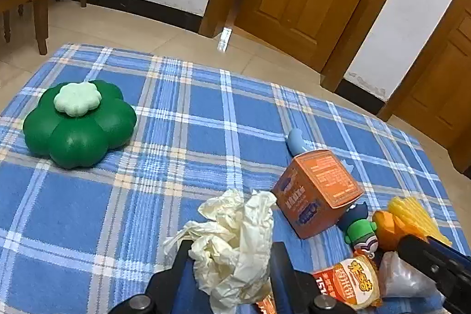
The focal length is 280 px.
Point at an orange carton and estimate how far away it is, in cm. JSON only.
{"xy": [314, 188], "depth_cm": 19.1}
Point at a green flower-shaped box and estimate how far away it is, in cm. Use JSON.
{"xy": [80, 141], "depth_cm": 17.9}
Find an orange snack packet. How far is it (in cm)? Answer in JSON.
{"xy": [350, 282], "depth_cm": 17.4}
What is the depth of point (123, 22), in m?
1.59
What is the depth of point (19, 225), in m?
0.15
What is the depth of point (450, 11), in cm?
111.3
